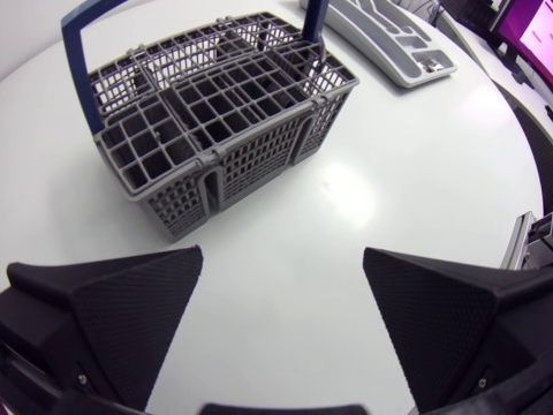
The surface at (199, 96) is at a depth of 17.6 cm.
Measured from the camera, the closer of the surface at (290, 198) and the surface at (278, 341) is the surface at (278, 341).
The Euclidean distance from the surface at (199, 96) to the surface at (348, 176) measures 20.7 cm.
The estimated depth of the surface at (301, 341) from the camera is 23.4 cm.
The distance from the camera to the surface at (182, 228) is 23.6 cm.
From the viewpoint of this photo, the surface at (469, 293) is 4.9 cm away.
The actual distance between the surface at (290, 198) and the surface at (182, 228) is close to 12.2 cm.
